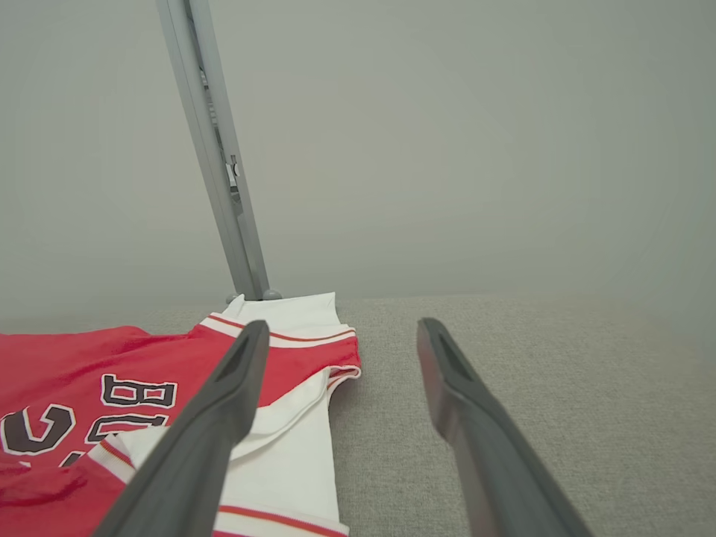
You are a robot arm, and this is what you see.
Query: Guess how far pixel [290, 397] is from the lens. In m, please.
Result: 0.225 metres
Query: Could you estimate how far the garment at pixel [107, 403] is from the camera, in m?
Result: 0.254 metres
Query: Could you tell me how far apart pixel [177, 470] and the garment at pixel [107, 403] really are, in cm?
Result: 26.0 centimetres
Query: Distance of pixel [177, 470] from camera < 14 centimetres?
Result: Yes
